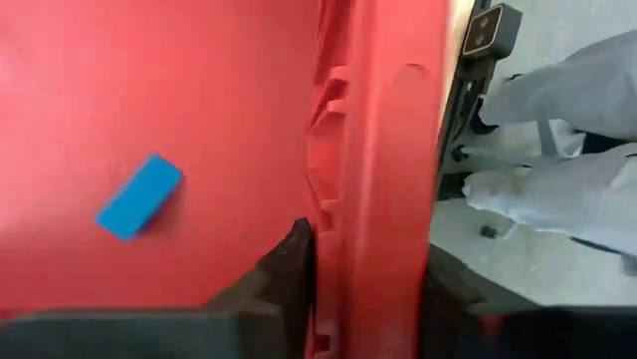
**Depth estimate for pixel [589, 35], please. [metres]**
approximately 1.23 m

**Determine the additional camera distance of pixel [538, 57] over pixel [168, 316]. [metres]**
approximately 1.14 m

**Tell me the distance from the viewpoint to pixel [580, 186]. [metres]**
approximately 0.61 m

